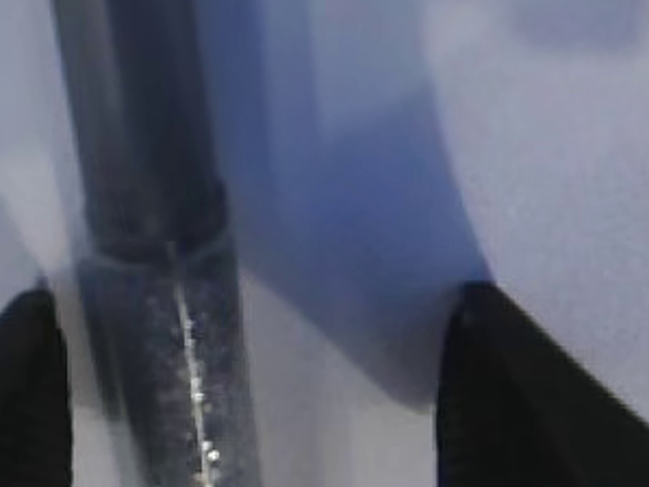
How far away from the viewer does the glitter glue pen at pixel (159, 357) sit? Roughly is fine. 4 inches
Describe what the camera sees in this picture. A blurry close-up shows a dark, tube-like object with a shiny, speckled streak along its lower part, standing near the left side. Two black gripper fingers reach in from the bottom corners. The background is pale grey with blue shadows or patches.
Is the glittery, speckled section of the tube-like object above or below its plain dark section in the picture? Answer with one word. Below
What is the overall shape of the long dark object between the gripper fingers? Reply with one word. Cylindrical
